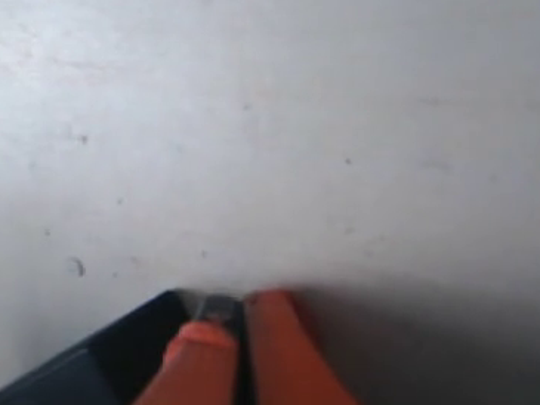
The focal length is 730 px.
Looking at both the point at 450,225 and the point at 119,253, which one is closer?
the point at 450,225

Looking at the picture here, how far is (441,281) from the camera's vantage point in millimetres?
109

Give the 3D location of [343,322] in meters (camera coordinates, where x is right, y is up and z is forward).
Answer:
(0.012, -0.019, 0.119)

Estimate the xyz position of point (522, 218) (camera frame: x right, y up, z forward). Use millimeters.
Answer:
(34, -2, 101)

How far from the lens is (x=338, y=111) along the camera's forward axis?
11.0 centimetres

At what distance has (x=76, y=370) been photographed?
115mm

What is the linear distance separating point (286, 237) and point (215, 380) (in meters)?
0.036

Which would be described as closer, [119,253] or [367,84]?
[367,84]

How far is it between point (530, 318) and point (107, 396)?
0.063 meters

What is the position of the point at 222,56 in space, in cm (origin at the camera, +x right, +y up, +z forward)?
(-0.8, 2.4, 11.7)

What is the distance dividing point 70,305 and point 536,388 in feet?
0.293

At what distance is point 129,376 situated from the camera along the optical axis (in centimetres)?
11.6

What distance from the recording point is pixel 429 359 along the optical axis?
11.3 centimetres

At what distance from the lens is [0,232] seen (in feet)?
0.506

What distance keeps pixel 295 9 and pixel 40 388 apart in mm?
72

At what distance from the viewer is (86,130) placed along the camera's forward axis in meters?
0.135

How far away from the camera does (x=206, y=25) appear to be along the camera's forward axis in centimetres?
11.7

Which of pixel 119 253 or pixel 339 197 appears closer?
pixel 339 197

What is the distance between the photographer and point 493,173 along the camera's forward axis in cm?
10.1

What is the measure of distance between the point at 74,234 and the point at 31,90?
29mm

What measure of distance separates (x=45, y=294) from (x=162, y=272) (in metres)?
0.033
